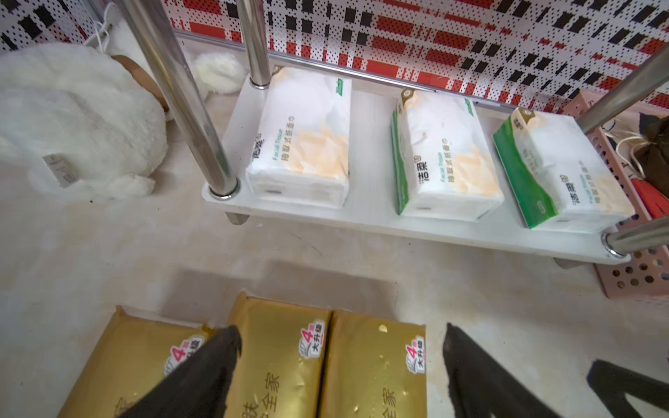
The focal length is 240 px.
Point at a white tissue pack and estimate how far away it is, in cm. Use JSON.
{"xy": [298, 167], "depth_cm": 19.8}
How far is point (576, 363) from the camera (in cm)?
28.3
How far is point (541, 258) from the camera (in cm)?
34.2
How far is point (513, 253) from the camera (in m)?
0.338
